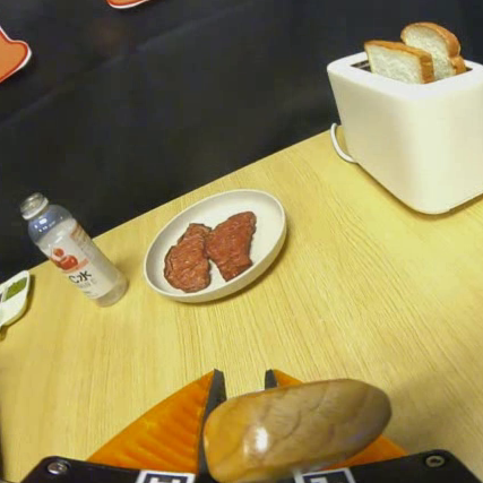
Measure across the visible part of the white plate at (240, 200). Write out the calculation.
Actual size ≈ 19.7 cm
Edge pixels: (147, 282), (284, 213)
Size in pixels = √((284 - 147)² + (282 - 213)²) = 153 px
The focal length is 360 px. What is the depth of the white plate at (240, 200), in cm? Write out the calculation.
Distance = focal length · actual size / size in pixels = 360 · 19.7 / 153 = 46.4 cm
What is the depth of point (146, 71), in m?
0.537
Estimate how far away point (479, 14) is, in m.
0.483
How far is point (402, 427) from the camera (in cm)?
19.5
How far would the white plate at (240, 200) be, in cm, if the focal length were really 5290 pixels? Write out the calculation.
Distance = focal length · actual size / size in pixels = 5290 · 19.7 / 153 = 681.1 cm
